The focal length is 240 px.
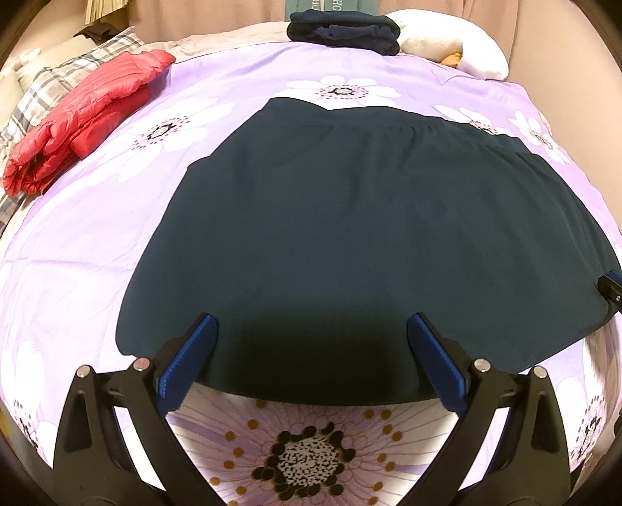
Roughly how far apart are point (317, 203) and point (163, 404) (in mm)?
142

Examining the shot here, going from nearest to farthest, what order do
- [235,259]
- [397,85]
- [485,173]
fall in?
[235,259]
[485,173]
[397,85]

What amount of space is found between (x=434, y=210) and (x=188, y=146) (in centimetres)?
29.7

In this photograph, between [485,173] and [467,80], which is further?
[467,80]

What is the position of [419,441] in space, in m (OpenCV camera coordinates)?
(0.061, 0.108, 0.091)

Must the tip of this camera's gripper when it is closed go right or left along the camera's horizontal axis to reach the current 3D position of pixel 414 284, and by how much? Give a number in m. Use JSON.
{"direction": "right", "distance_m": 0.058}

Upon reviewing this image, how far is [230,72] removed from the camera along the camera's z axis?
44.4cm

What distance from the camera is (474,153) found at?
21.4 centimetres

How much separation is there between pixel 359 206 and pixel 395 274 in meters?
0.056

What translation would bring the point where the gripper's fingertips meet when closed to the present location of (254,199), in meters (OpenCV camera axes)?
(-0.038, -0.068, 0.027)

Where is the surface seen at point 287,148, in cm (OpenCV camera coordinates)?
(-2.1, -9.0, 20.1)

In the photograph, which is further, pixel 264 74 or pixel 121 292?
pixel 264 74

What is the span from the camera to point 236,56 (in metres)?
0.450

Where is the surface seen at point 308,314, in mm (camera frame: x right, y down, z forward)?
(-1, 32, 114)

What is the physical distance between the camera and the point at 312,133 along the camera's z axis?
22.1cm

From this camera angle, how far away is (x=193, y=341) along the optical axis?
0.082m

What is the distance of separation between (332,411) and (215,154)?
0.211 m

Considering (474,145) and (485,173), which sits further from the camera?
(474,145)

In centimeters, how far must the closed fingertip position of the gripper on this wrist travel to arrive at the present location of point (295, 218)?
5.7

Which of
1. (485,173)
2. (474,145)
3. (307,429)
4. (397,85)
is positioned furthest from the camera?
(397,85)

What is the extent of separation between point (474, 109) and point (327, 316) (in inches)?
24.15

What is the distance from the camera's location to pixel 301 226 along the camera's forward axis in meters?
0.146

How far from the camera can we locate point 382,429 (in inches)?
3.87

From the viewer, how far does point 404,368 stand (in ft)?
0.319

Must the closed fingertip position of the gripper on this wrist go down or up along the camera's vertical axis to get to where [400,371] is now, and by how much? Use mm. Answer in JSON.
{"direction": "down", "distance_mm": 23}

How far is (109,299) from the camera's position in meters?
0.138

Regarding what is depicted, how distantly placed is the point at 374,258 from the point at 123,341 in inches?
6.01
